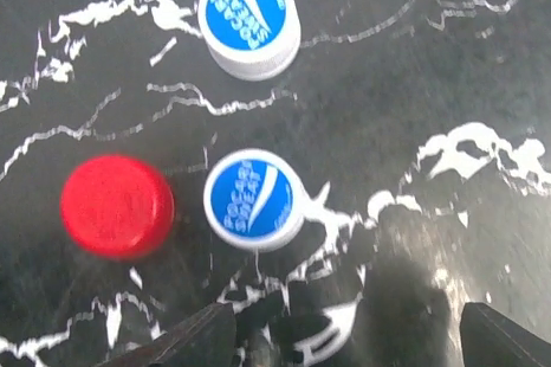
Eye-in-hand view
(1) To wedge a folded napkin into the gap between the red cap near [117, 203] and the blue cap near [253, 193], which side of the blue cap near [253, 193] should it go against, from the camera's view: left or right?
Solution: left
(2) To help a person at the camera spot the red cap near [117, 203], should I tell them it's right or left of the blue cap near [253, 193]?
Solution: left
